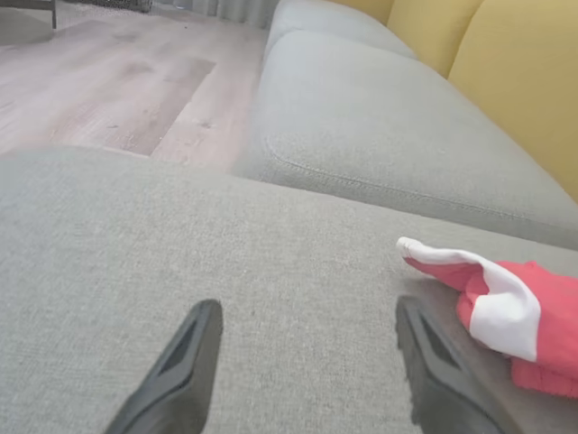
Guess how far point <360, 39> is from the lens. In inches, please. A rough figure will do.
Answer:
65 inches.
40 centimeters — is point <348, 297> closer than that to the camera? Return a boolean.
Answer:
True
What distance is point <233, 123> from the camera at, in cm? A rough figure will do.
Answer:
165 centimeters.
